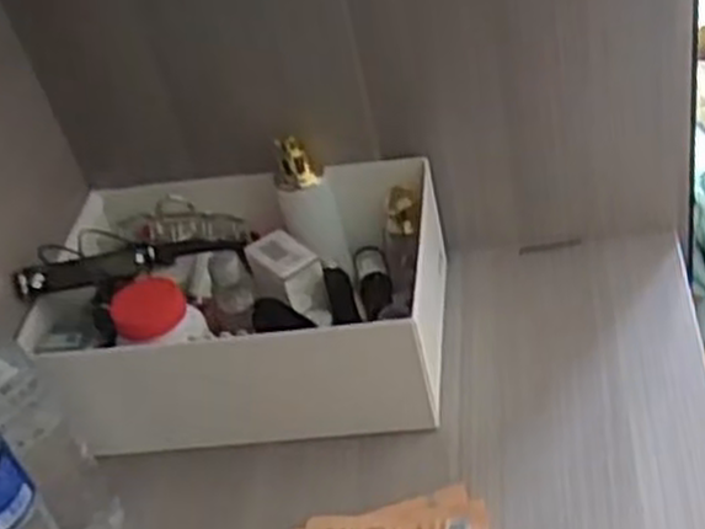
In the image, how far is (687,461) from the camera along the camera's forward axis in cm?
68.2

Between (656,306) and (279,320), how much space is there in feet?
1.016

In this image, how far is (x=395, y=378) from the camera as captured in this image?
2.325 feet

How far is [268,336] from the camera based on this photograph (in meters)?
0.689

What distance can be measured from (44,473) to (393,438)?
24.1 centimetres

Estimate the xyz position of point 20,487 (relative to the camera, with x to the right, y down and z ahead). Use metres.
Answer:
(-0.190, 0.132, 0.603)

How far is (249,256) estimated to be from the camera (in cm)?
77.4

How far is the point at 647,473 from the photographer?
0.676m

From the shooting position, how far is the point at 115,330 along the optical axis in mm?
727

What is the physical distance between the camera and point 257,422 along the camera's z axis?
74.6 centimetres

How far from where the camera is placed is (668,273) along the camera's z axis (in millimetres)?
818

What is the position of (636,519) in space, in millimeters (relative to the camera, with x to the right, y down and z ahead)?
(197, 177, 647)

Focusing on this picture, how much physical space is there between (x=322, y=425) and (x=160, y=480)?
12.8cm

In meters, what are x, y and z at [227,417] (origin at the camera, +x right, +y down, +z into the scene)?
(-0.089, 0.115, 0.743)

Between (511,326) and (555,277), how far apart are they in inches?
2.60

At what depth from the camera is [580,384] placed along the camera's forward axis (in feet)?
2.408
